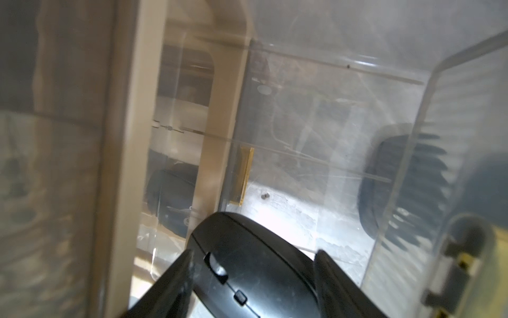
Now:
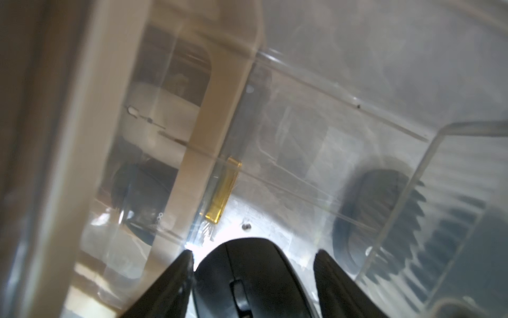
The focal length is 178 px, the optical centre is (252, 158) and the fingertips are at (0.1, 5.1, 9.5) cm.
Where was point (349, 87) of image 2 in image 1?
[346, 52]
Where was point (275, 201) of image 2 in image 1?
[297, 184]
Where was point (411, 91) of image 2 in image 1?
[409, 44]
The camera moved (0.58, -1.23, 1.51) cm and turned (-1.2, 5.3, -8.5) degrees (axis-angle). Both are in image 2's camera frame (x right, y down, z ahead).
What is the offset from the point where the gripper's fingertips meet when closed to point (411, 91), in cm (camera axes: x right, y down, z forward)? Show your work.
Same point in image 1: (409, 44)
Lens distortion: small, but non-square pixels can throw off triangulation
Depth by eye ≈ 16.3 cm
Right of the camera ≈ 14.5 cm
Down from the camera ≈ -5.8 cm
From the fingertips = (right, down, depth) - fingertips = (14.5, -5.8, 16.3) - (0.1, 5.1, 9.5) = (14.4, -10.9, 6.8) cm
Between the fingers? no
